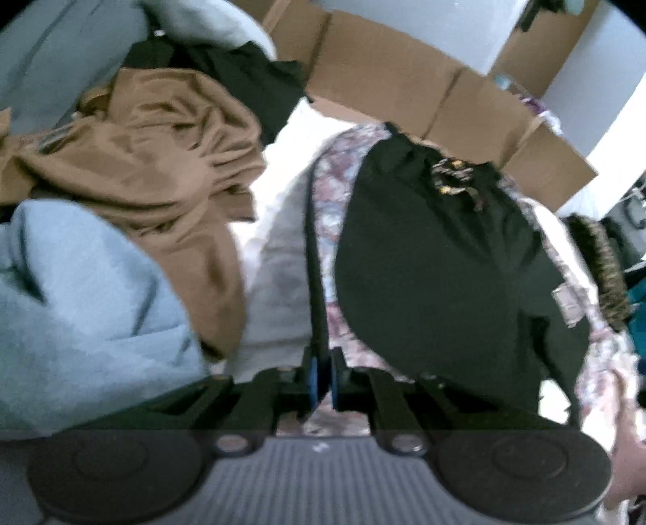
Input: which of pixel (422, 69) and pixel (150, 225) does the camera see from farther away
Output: Pixel (422, 69).
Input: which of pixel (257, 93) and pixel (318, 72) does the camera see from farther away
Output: Pixel (318, 72).
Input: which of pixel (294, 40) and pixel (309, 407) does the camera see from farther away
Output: Pixel (294, 40).
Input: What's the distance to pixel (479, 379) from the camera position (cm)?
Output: 26.6 cm.
